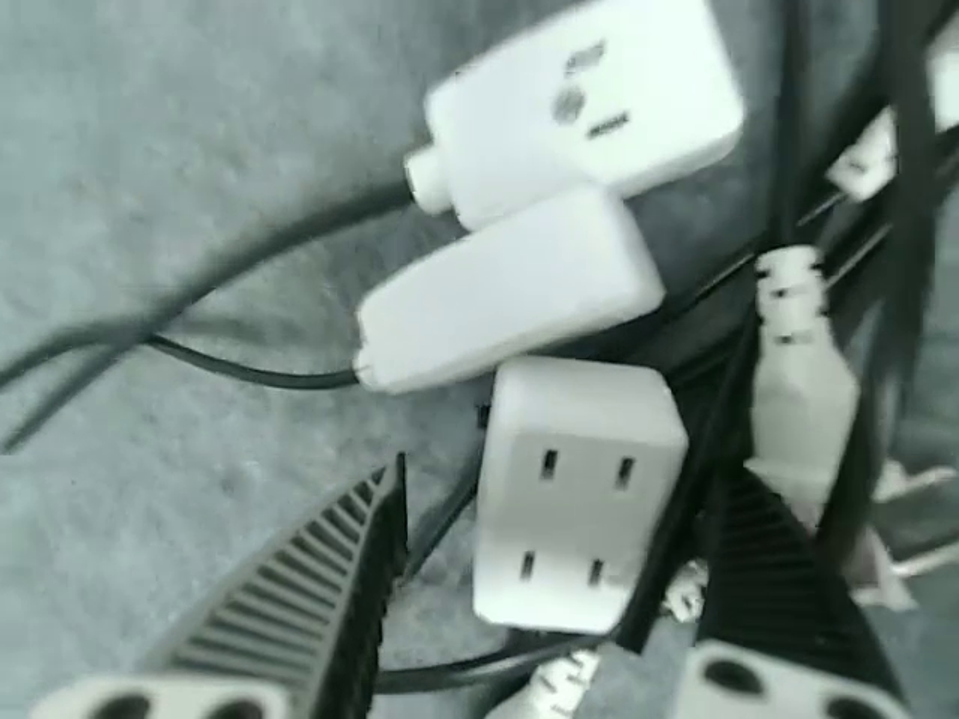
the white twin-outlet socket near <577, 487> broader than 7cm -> no
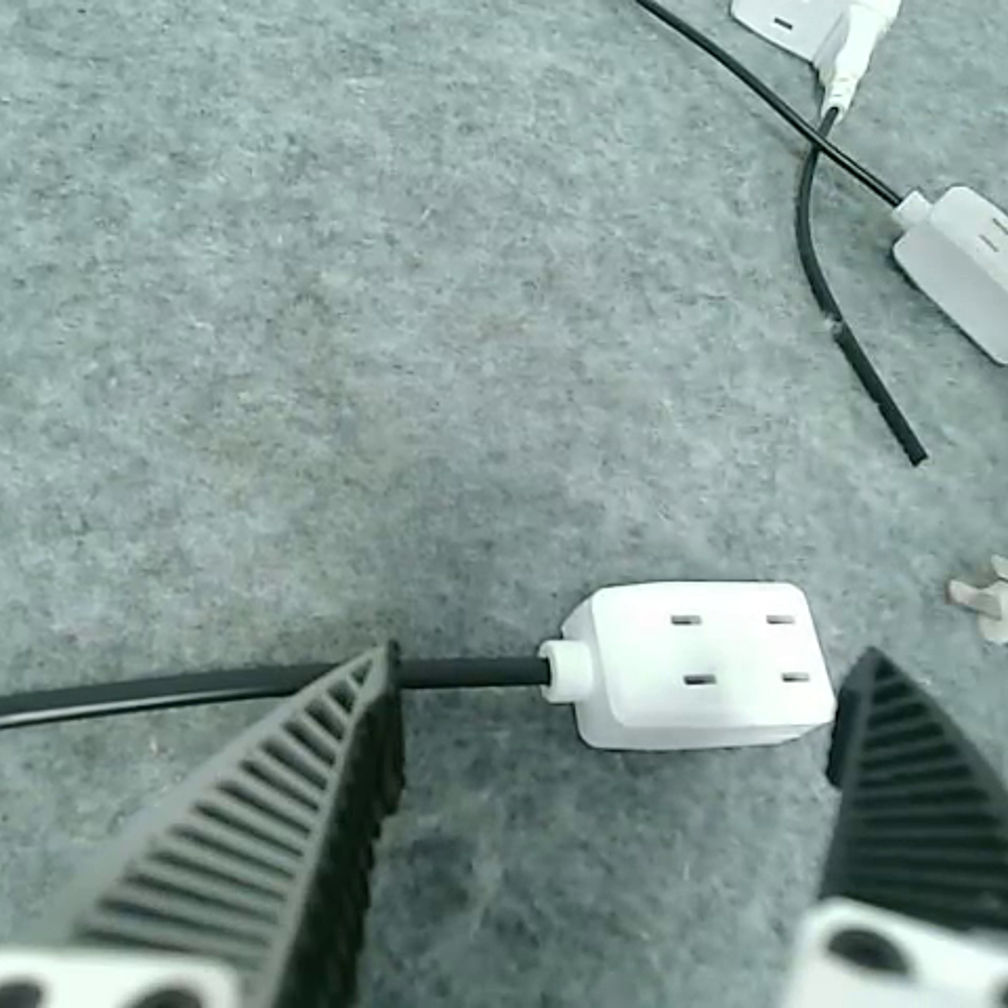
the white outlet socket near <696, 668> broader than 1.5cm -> yes
